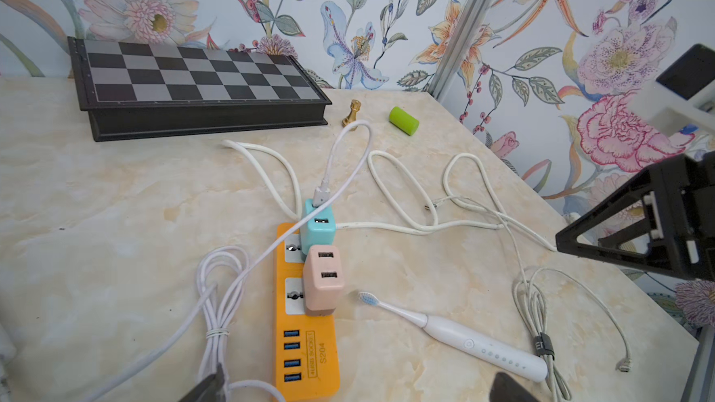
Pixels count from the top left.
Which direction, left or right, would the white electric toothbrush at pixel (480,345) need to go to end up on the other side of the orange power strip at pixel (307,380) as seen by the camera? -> left
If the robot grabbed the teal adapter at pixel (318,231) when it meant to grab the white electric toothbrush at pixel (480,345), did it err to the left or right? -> left
